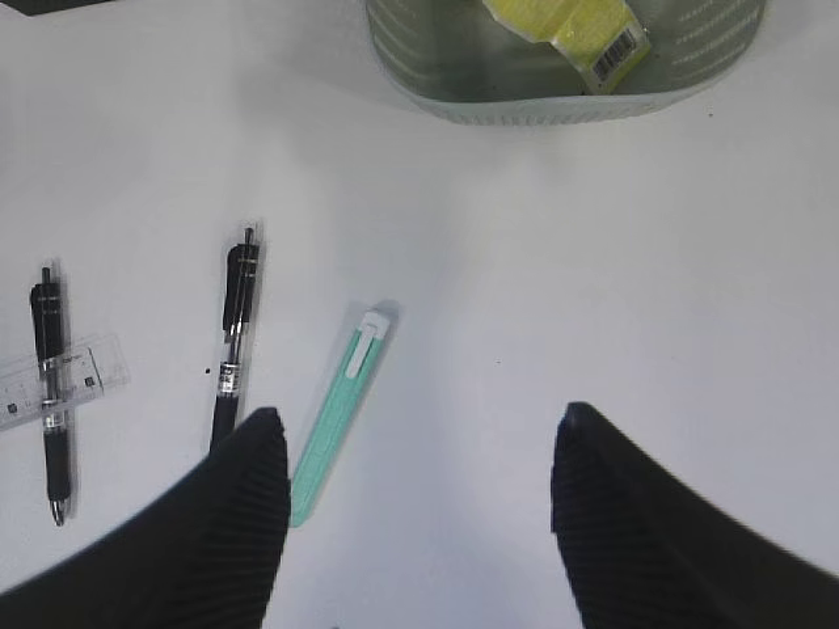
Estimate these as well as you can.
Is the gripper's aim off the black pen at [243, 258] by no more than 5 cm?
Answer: no
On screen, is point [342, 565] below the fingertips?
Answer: Yes.
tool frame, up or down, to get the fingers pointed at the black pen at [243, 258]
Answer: Down.
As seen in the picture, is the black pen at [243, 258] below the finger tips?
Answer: No.
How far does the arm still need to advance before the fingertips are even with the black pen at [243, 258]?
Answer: Roughly 225 mm.
